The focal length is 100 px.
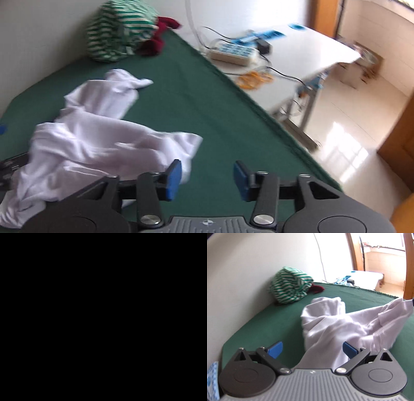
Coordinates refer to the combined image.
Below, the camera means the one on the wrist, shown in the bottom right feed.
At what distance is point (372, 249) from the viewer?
57.33 inches

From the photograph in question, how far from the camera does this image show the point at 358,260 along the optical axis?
107.8 centimetres

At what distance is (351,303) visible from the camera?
357 mm

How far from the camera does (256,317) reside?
0.512 m

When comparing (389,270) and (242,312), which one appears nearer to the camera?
(242,312)

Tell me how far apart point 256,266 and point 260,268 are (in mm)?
37

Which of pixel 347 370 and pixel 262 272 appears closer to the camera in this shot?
pixel 347 370

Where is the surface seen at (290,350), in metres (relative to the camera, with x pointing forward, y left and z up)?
(0.267, 0.069, -0.087)

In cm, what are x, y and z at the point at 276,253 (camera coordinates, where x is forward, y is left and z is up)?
(47.8, 24.1, 44.6)

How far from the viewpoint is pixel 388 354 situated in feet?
0.236

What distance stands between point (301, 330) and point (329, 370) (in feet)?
0.872

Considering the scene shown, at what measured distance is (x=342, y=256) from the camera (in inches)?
36.44

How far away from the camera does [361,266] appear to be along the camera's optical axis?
1.160 meters

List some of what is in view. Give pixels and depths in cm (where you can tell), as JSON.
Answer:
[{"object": "crumpled white garment", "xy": [337, 323]}, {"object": "green tablecloth", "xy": [271, 321], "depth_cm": 42.7}, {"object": "green-and-white striped garment", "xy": [290, 284], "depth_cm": 46.0}]

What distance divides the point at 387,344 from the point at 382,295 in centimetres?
29.5

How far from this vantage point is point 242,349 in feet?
0.261

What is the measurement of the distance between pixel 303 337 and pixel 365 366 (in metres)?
0.244

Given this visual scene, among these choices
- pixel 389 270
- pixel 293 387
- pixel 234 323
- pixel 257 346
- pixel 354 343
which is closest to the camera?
pixel 293 387
